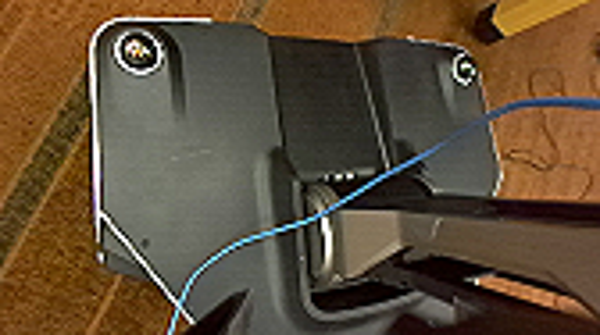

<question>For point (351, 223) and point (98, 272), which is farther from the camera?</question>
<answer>Point (98, 272).</answer>
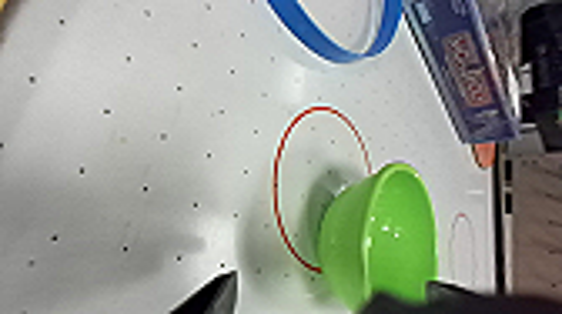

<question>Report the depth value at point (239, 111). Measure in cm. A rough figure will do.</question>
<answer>17cm.</answer>
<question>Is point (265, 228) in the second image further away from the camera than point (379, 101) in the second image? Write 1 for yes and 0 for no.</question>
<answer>0</answer>
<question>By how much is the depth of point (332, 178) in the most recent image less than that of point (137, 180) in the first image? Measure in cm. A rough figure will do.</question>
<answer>14cm.</answer>
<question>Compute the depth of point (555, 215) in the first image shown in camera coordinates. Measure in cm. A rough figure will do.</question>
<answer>19cm.</answer>
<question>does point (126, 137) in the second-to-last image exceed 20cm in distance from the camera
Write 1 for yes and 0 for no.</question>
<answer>1</answer>
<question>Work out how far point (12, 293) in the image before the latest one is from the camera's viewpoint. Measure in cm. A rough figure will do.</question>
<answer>51cm.</answer>
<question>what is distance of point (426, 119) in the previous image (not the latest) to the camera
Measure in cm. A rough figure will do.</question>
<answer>56cm.</answer>
